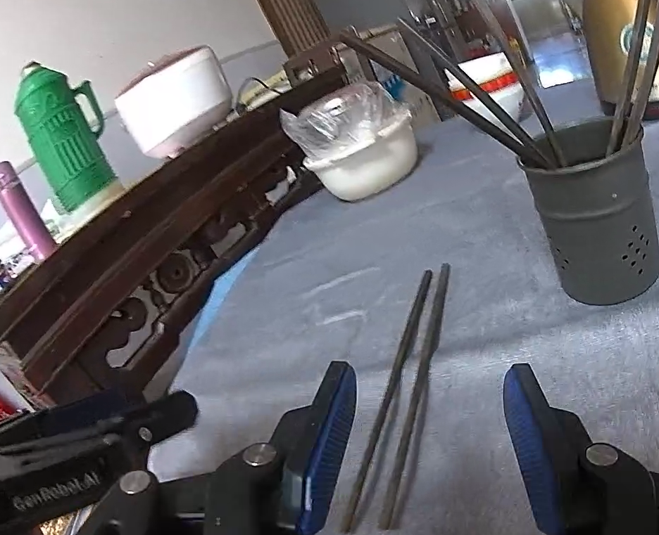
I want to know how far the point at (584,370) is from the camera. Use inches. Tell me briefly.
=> 8.0 inches from the camera.
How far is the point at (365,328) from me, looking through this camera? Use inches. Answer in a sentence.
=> That's 14.2 inches.
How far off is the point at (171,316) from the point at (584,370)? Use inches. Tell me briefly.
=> About 21.8 inches.
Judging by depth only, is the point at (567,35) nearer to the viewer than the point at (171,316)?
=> No.
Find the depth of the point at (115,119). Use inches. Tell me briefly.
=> 62.3 inches.
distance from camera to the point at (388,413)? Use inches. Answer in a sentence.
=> The camera is 10.3 inches from the point at (388,413).
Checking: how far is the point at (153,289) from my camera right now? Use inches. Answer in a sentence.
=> It's roughly 23.6 inches from the lens.
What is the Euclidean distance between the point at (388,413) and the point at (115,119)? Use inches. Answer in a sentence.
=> I get 69.6 inches.
